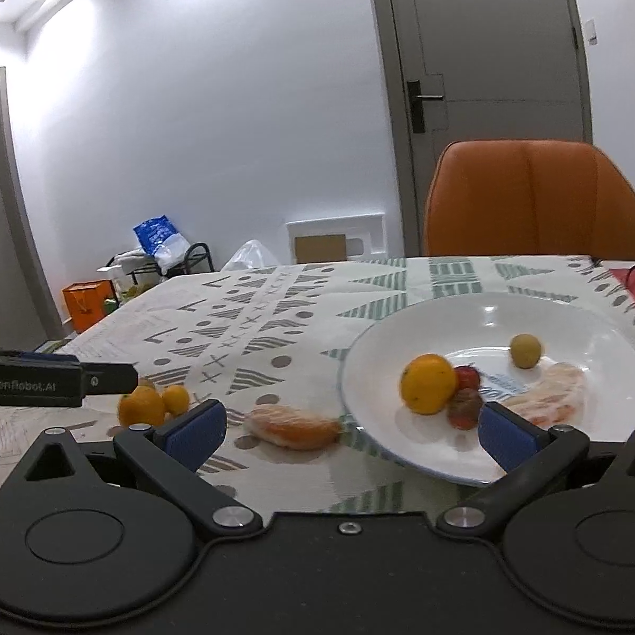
The small orange fruit @ x=428, y=380 has a width of 3.4 cm.
The range from the camera to the dark red fruit @ x=469, y=378 is 25.0 cm.
Given the green fruit @ x=524, y=347 and the white plate @ x=469, y=328, the farther one from the lens is the white plate.
